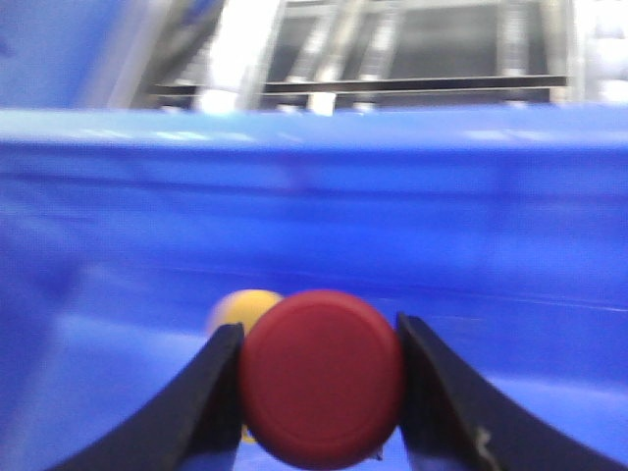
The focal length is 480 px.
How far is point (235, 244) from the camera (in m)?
0.24
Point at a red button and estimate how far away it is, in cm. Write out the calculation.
Position in the image: (321, 360)
Endpoints: (239, 379), (403, 379)
Apparent size = 403 - 239 = 164 px
Physical size ≈ 3.4 cm
Distance = focal length * physical size / apparent size = 480 * 3.4 / 164 = 10.0 cm
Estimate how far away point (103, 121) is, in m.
0.16
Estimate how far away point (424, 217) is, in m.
0.17
